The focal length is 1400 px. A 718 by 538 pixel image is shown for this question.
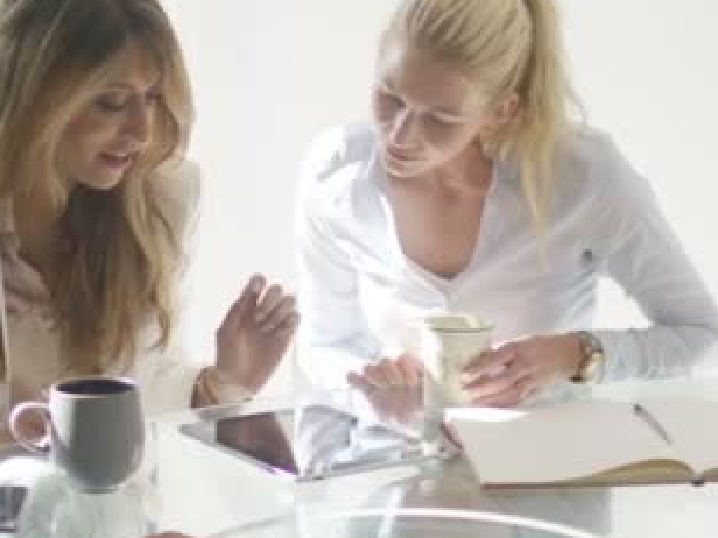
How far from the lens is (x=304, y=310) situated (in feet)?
7.09

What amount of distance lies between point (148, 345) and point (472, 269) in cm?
51

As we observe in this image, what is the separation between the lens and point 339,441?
5.00ft

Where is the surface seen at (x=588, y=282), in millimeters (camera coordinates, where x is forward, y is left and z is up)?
(2143, -346, -21)

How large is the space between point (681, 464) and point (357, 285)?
0.85m

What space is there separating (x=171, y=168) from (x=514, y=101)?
1.66 ft

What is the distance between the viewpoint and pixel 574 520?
51.4 inches

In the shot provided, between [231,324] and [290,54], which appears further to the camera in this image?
[290,54]

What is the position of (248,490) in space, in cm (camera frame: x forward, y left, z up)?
(136, 11, -22)

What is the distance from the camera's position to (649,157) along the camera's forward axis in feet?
9.80

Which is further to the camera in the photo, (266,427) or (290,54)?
(290,54)

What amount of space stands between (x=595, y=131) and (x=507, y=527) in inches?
38.6

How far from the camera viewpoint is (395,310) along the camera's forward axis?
6.84 feet

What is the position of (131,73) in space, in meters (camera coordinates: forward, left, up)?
(1.68, 0.28, 0.24)

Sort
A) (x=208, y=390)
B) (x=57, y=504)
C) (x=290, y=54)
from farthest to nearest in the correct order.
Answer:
(x=290, y=54) > (x=208, y=390) > (x=57, y=504)

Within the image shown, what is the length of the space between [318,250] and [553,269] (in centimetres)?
36

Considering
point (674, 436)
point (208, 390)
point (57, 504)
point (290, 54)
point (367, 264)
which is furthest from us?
point (290, 54)

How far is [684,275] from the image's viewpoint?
2021 millimetres

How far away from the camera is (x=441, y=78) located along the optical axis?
1.91m

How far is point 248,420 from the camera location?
62.4 inches

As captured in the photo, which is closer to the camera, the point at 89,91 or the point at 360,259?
the point at 89,91

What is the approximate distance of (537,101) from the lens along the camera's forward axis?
2.05 m

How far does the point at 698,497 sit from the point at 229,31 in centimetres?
241
